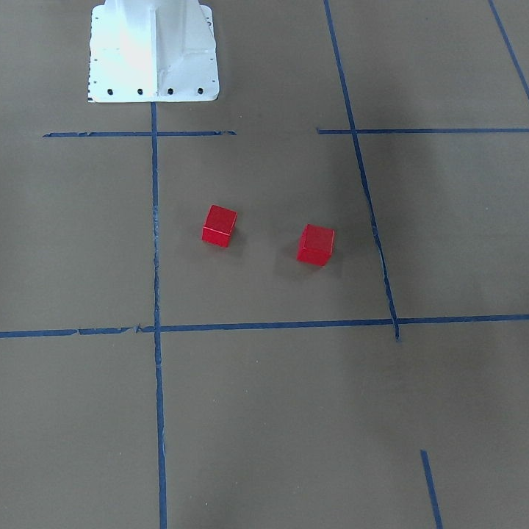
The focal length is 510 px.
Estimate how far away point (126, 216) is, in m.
0.920
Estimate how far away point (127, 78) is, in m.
1.029
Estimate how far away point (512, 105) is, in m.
1.070
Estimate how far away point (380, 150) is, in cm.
101.0
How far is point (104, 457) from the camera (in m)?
0.751
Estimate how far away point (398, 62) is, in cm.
110.9
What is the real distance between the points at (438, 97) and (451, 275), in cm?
41.5
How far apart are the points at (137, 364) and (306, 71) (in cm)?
71.3
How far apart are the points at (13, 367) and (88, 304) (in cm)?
15.3
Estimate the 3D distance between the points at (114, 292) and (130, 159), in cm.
27.5
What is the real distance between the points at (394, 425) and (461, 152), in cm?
57.2
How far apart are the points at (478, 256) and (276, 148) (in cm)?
42.0
